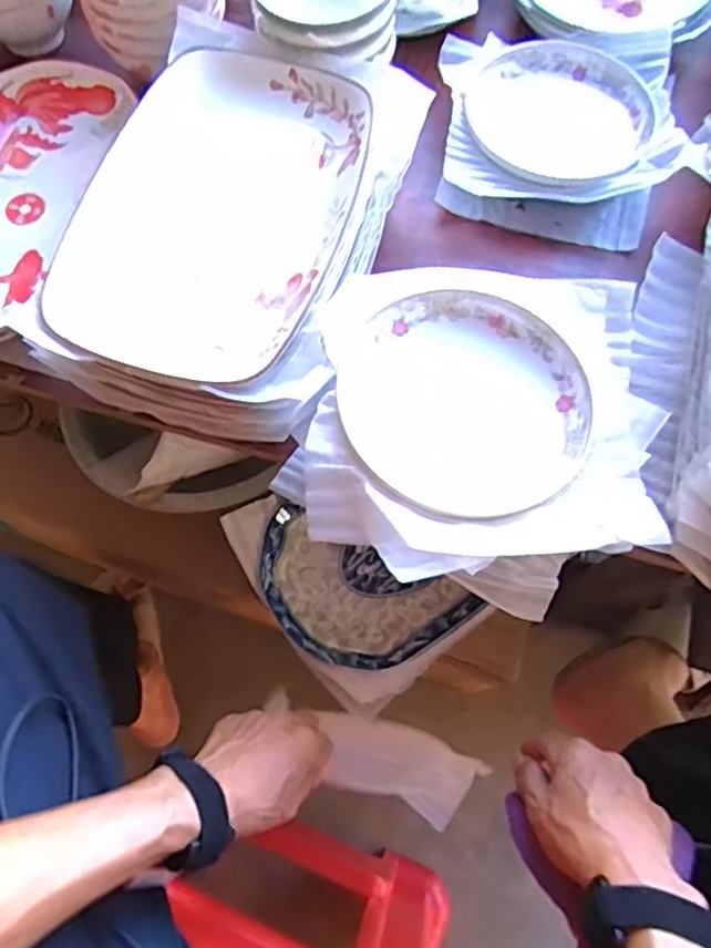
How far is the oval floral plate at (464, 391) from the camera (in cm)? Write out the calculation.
Edge pixels: (336, 400), (591, 400)
Physical size ≈ 17.7 cm
Size in pixels = 591 - 336 = 255 px
Focal length ≈ 690 px
Depth = focal length * physical size / size in pixels = 690 * 17.7 / 255 = 47.9 cm
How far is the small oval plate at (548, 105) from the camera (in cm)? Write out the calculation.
Edge pixels: (463, 111), (656, 111)
Physical size ≈ 18.2 cm
Size in pixels = 656 - 463 = 193 px
Depth = focal length * physical size / size in pixels = 690 * 18.2 / 193 = 65.1 cm
